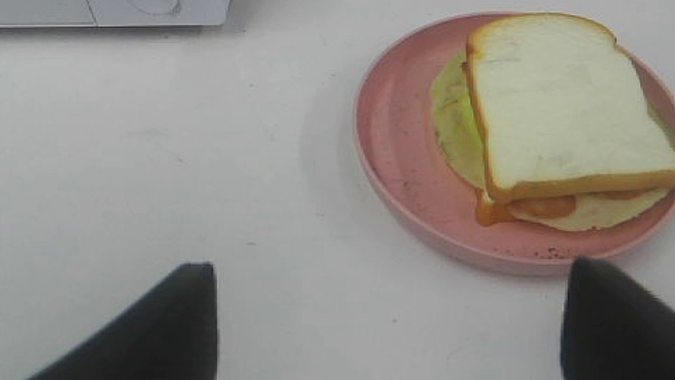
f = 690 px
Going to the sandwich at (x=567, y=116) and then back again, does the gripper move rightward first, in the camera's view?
Yes.
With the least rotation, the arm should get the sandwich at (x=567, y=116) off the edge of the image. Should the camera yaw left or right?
Left.
